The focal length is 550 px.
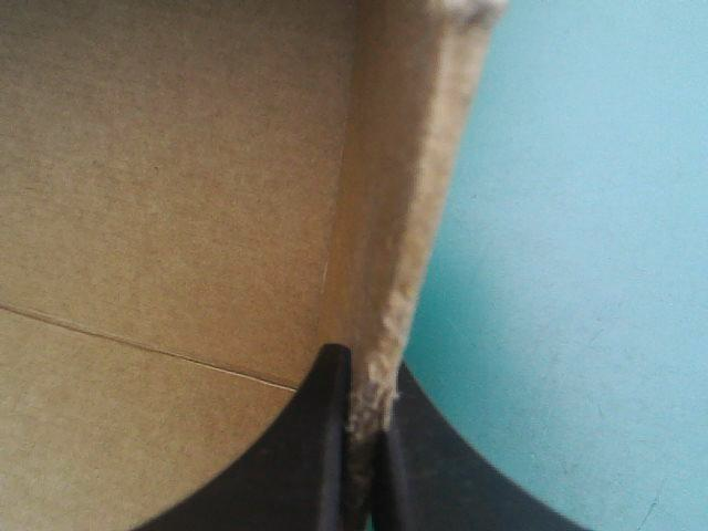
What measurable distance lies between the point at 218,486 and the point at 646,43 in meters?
0.42

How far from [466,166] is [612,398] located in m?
0.17

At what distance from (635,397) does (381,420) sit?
29.6 cm

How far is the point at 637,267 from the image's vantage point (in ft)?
1.15

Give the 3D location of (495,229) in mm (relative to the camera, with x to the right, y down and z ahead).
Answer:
(97, -7, 375)

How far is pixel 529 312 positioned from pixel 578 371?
0.04 m

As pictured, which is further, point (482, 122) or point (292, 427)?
point (482, 122)

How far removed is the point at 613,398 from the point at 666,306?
0.215 ft

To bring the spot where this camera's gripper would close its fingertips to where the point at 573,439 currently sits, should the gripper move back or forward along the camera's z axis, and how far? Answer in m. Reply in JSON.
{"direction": "forward", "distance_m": 0.207}

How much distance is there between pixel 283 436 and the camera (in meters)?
0.08

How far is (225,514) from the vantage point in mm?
60

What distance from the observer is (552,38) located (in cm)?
40.1

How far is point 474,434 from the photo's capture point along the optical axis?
1.128ft

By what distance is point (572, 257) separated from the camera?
14.19 inches

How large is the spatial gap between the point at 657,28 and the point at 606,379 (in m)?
0.24

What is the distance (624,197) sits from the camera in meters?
0.36

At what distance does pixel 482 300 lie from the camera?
0.36m

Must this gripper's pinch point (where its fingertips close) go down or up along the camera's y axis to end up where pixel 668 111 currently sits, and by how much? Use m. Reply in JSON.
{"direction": "up", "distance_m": 0.119}

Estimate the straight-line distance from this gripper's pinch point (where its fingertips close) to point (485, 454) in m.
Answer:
0.25

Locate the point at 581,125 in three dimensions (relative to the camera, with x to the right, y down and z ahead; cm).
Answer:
(15.8, -7.9, 38.1)

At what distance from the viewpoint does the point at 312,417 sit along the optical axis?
0.09 metres

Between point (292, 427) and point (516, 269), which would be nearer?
point (292, 427)

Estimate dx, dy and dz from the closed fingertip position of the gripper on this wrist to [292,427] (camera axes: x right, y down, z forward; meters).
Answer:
(-0.011, -0.004, -0.039)

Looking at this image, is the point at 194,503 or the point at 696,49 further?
the point at 696,49

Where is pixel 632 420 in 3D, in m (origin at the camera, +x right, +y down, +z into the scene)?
(0.164, 0.107, 0.325)
